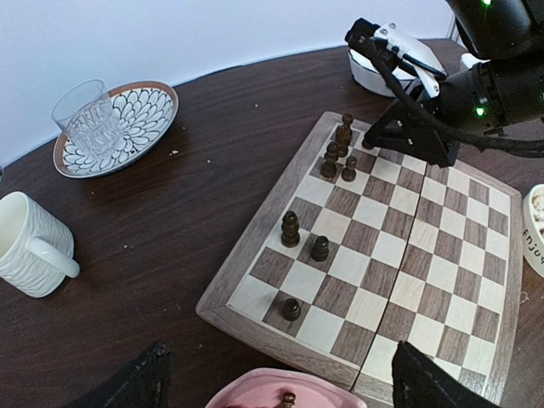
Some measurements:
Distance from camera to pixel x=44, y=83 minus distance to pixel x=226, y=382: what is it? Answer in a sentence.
Relative to the camera, pixel x=44, y=83 is deeper than pixel x=226, y=382 by 12.8 cm.
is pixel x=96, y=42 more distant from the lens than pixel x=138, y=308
yes
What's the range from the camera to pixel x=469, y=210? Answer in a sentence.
The camera is separated from pixel x=469, y=210 by 26.8 cm.
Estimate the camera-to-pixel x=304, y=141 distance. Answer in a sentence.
From where the picture was taken, pixel x=304, y=141 is about 32.6 cm away.
